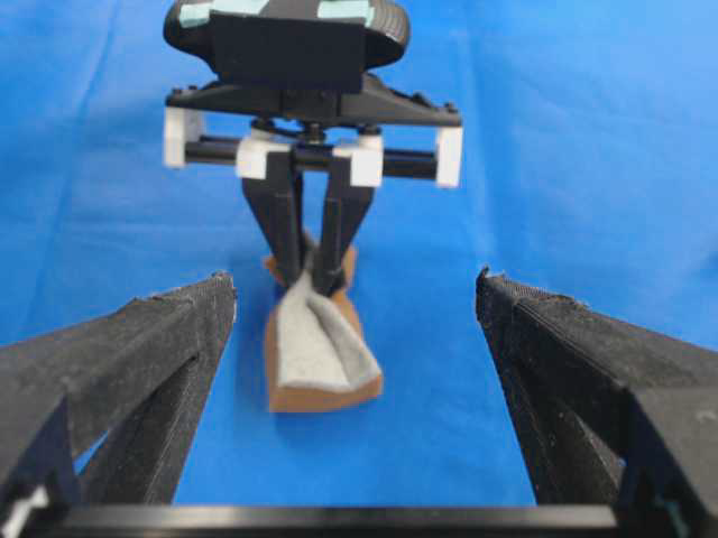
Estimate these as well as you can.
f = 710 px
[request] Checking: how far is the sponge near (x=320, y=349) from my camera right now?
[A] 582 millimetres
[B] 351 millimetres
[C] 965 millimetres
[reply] B
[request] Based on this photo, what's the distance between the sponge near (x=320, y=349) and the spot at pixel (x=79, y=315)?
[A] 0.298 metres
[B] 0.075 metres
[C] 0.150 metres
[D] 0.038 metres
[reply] C
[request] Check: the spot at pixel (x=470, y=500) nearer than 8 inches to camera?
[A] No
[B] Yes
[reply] A
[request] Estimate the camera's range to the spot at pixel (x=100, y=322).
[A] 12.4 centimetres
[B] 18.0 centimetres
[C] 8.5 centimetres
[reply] A
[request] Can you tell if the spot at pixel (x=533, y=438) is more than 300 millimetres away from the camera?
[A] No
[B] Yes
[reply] A
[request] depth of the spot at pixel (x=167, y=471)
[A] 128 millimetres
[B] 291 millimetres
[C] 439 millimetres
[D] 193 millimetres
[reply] A
